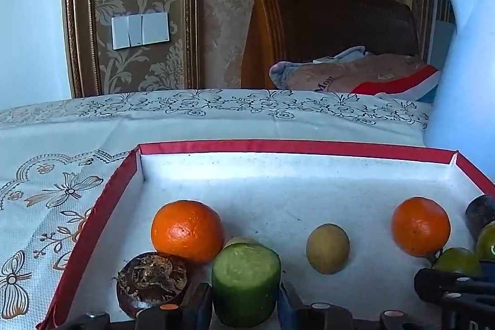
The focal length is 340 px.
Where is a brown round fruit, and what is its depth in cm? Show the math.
Pixel: (327, 249)
Endpoints: (323, 273), (332, 224)
Apparent size = sqrt((332 - 323)^2 + (273 - 224)^2) = 50 px
True size ≈ 3.1 cm
Depth = focal length * true size / apparent size = 340 * 3.1 / 50 = 21.1 cm
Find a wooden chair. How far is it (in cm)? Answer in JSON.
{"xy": [319, 26], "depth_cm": 121.5}
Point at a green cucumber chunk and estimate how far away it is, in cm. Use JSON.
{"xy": [246, 289], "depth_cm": 14.1}
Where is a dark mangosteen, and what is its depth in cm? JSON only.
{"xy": [152, 278], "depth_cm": 16.4}
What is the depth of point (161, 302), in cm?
15.4
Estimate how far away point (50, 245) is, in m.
0.216
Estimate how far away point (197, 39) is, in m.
0.934
